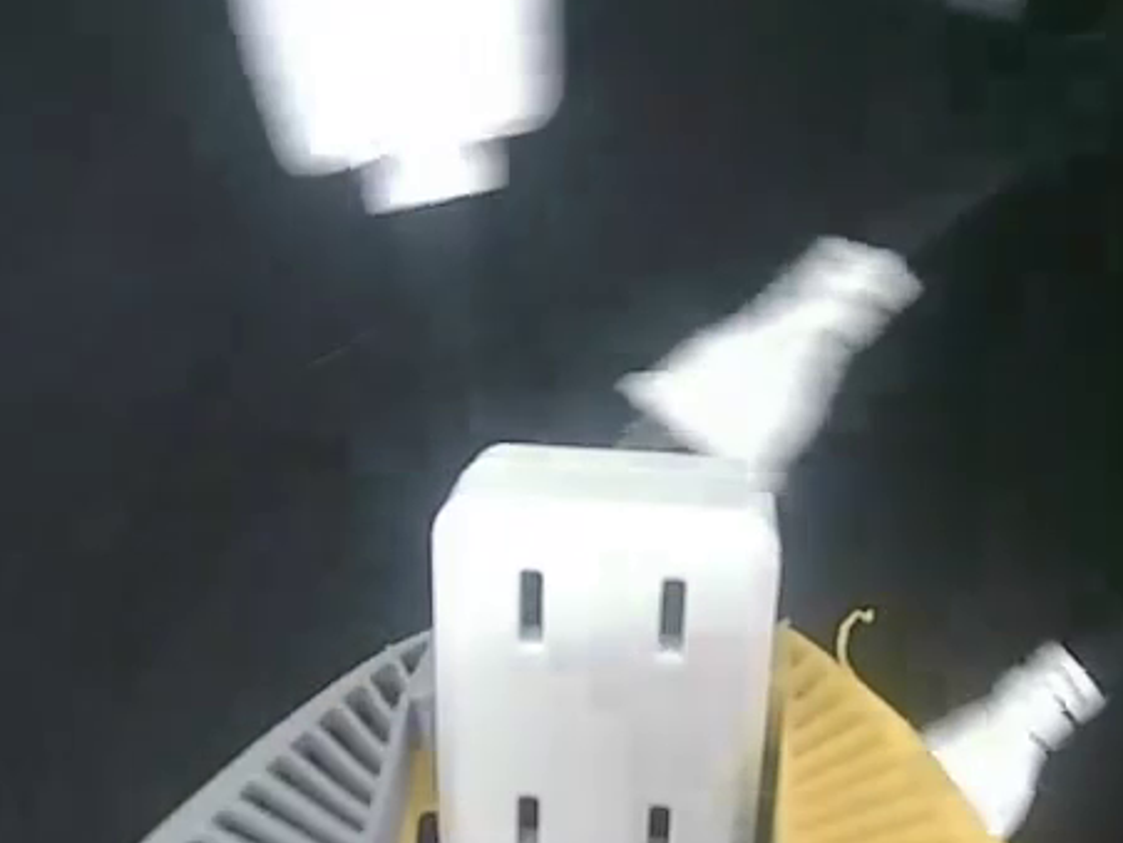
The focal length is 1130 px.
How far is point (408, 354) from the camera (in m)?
0.169
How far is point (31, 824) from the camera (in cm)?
20.5
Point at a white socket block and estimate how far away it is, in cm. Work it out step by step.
Position in the image: (604, 575)
Edges: (438, 717), (763, 734)
Apparent size = √((763 − 438)² + (734 − 717)²) = 325 px
Actual size ≈ 3.3 cm
Distance from the camera = focal length × actual size / apparent size = 1130 × 3.3 / 325 = 11.5 cm
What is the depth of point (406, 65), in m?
0.151
